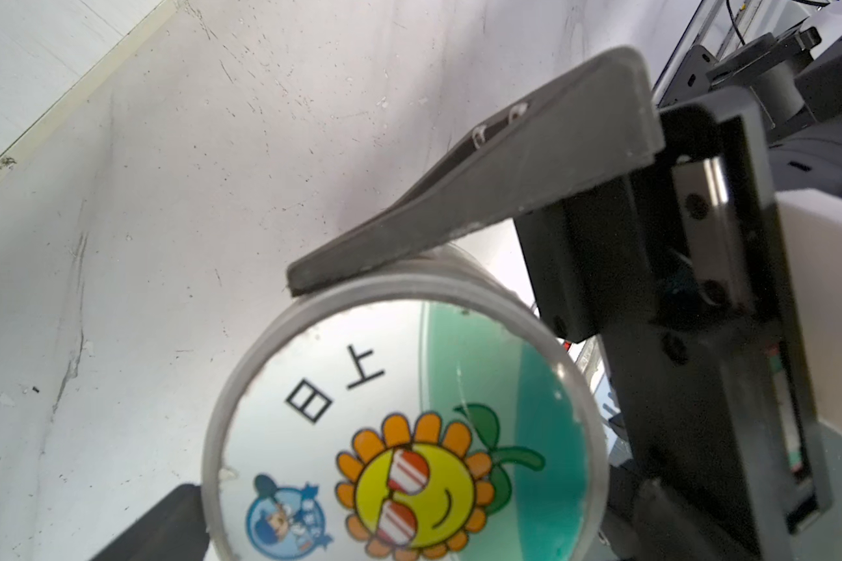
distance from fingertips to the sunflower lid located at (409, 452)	15mm
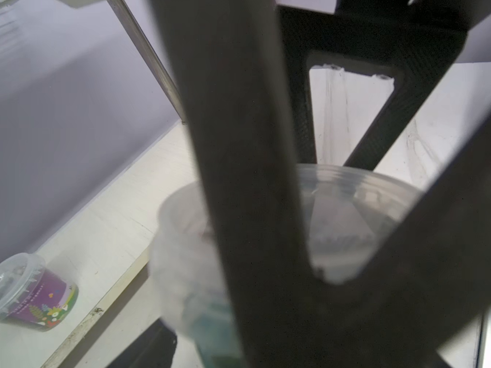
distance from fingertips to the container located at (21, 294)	302mm
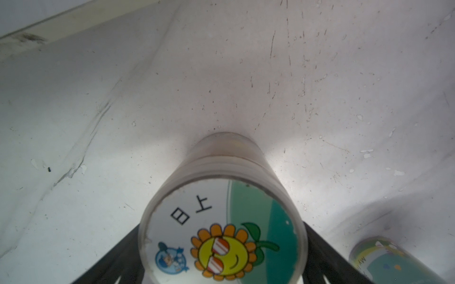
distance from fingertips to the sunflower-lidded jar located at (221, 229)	24mm
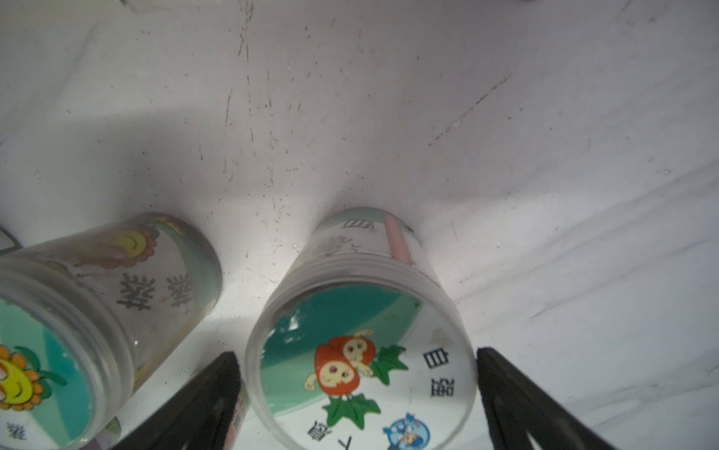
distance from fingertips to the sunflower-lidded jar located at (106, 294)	108mm
